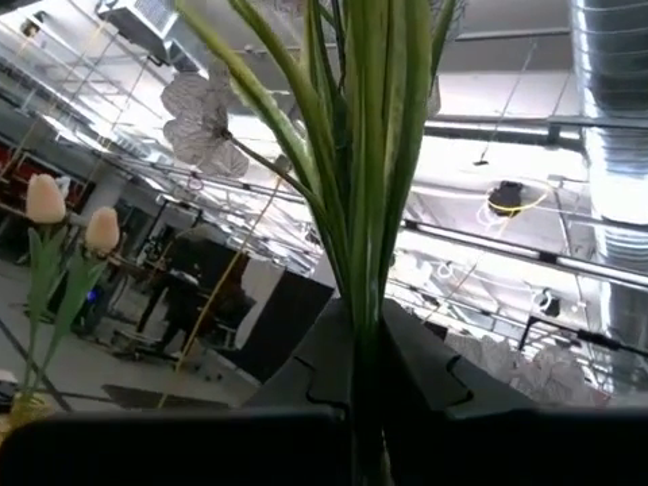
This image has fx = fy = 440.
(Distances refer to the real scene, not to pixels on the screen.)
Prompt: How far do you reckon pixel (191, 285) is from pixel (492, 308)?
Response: roughly 3.28 metres

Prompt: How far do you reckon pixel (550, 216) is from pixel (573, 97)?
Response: roughly 1.25 metres

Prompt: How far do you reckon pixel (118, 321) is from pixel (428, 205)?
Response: roughly 3.69 metres

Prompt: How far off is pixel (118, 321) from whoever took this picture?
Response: roughly 4.91 metres

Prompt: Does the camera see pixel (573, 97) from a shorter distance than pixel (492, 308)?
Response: yes

